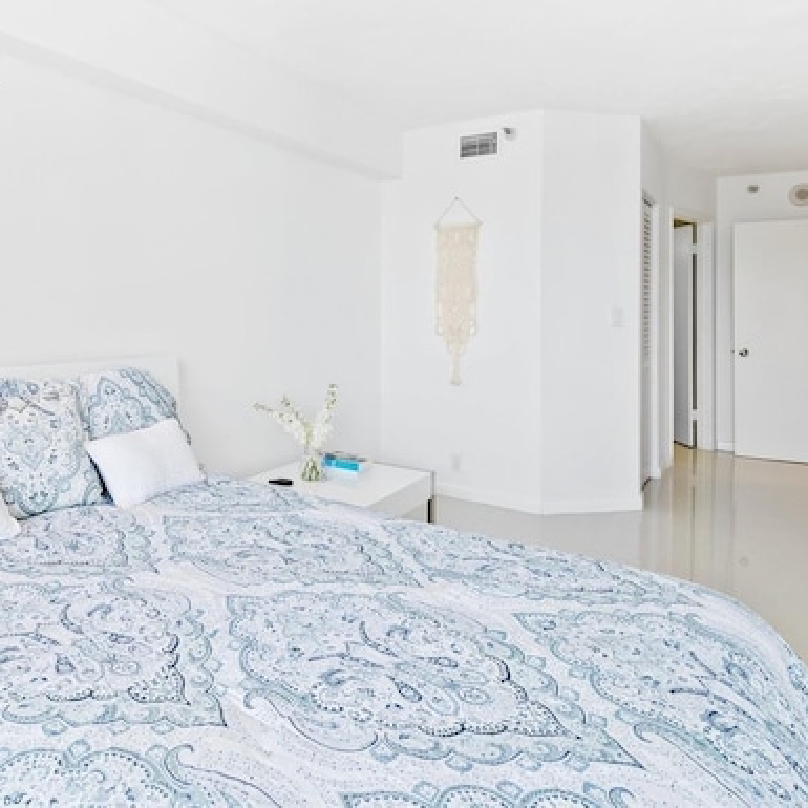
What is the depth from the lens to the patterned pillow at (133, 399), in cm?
266.8
